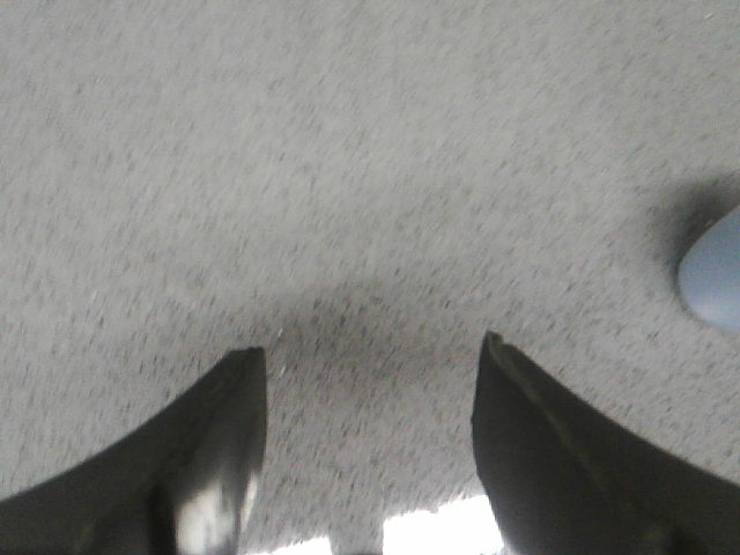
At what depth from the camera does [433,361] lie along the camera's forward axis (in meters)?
0.327

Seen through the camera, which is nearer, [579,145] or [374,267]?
[374,267]

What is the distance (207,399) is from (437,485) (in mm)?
248

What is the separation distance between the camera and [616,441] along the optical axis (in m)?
0.079

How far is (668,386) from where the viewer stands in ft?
1.071

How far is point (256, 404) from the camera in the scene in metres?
0.109

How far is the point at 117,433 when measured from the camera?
0.312 m

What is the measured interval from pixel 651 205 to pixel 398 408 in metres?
0.203

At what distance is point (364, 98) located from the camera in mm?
374

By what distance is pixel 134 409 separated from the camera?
316mm

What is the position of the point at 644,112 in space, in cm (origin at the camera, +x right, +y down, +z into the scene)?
(18.0, -9.2, 37.6)

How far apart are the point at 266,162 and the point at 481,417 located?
0.276m

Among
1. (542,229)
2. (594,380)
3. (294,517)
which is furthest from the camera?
(542,229)

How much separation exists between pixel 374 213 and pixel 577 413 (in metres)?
0.271

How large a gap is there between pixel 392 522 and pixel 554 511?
24.5 cm

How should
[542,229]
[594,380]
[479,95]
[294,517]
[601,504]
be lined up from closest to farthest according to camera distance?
1. [601,504]
2. [294,517]
3. [594,380]
4. [542,229]
5. [479,95]

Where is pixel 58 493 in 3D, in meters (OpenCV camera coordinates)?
(-0.037, 0.029, 0.069)

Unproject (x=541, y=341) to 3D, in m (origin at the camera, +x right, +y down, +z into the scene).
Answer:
(0.100, 0.052, 0.332)

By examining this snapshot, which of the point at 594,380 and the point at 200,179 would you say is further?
the point at 200,179

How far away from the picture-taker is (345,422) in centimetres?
31.7

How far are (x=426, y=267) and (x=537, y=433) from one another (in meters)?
0.254

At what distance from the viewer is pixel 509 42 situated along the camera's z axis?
0.389 metres

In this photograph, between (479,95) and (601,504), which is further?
(479,95)
